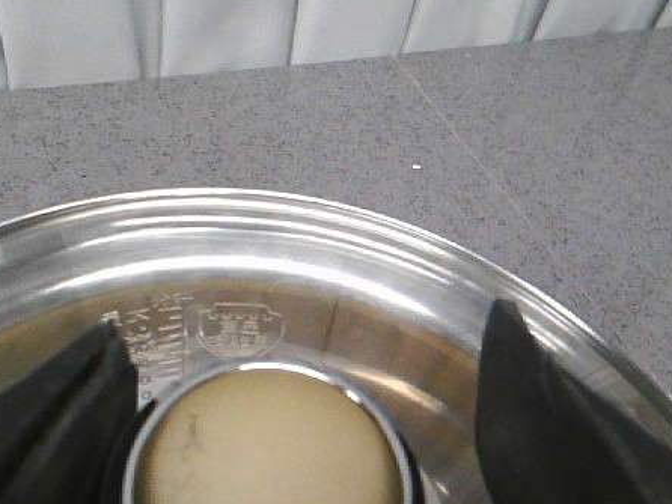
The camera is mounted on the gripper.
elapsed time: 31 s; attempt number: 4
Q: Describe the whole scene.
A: A shiny metal pot lid fills the lower part of the view, with its round knob between two dark, blurry gripper fingers. Behind it is a speckled grey surface with a thin line running across it. A pale, panelled backdrop runs along the top.
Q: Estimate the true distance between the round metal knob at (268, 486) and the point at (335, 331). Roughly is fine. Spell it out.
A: Thirteen centimetres
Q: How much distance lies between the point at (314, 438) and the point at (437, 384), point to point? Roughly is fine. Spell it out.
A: Twelve centimetres
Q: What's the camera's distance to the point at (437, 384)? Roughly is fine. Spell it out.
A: Twenty-two centimetres
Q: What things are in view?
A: A shiny metal lid with a round knob, a speckled grey surface, a pale panelled backdrop and two dark gripper fingers.
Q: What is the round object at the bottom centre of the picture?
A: A knob on a lid
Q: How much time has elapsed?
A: 31 s
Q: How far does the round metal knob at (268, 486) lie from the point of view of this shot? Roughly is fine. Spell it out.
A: Ten centimetres
